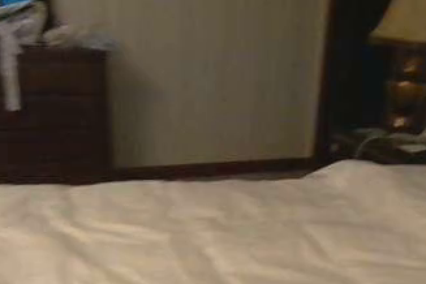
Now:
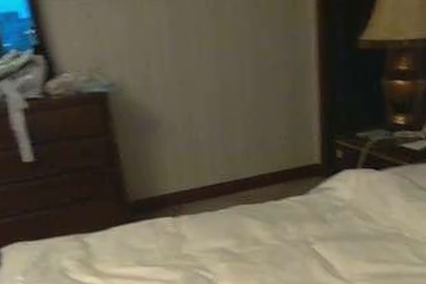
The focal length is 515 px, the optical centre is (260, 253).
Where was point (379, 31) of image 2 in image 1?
[392, 29]
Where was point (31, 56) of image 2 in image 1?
[32, 2]
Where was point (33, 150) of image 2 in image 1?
[20, 99]
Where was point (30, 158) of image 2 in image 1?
[17, 107]
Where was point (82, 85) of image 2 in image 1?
[82, 40]
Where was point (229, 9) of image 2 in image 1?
out of view
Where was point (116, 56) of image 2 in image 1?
[120, 17]
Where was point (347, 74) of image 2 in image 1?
[349, 72]
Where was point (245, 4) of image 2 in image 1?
out of view
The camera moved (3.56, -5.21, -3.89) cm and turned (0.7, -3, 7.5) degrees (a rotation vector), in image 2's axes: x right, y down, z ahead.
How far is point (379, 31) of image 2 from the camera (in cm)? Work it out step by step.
In image 1: (392, 29)
Lens distortion: small
With the camera's turn undone = (392, 29) rotated by (-0.7, 3, -7.5) degrees = (390, 16)
Disparity in y = 16 − 31 = -15 px
Pixels from centre = 16 − 253 = -237 px
Depth = (focal length × move down − pixels from centre × move ahead) / disparity = (515 × (-5.21) − (-237) × (-3.89)) / (-15) = (-2683.15 − 921.93) / (-15) = -3605.08 / (-15) = 240.3 cm
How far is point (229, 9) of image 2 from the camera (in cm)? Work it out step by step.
In image 1: out of view, so can't triangulate
Depth ≈ 340.5 cm
